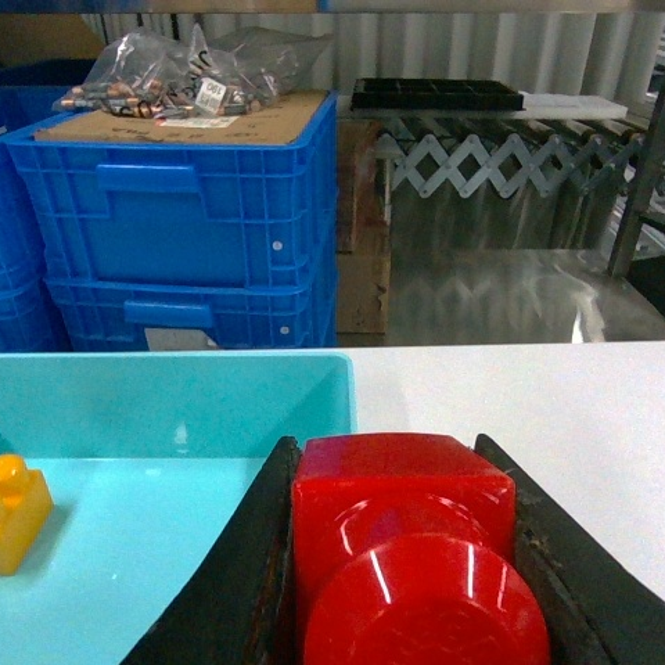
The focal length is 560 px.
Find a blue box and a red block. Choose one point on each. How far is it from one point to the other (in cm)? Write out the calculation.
Blue box: at (133, 214), depth: about 60.0 cm
Red block: at (403, 516), depth: about 7.5 cm
Difference in the image plane: about 27.7 cm
Depth difference = 60.0 - 7.5 = 52.5 cm
Straight-line distance = sqrt(difference in the image plane^2 + depth difference^2) = sqrt(27.7^2 + 52.5^2) = 59.4 cm
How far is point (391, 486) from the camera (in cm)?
7.8
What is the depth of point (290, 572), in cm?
7.9
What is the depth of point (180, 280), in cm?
63.9
